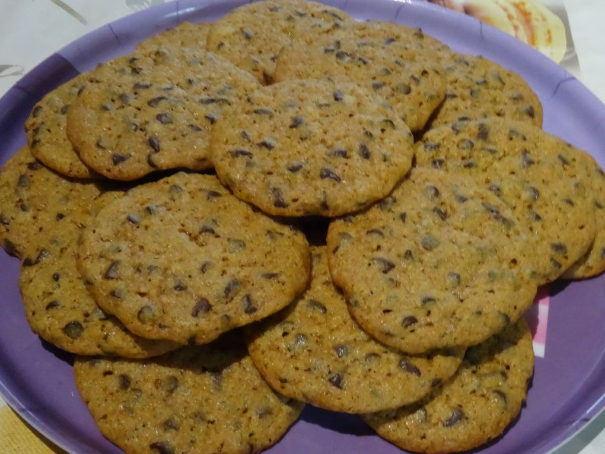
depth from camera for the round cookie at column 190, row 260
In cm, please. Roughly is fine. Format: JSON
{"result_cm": 32}
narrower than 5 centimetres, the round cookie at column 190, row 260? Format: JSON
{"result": false}
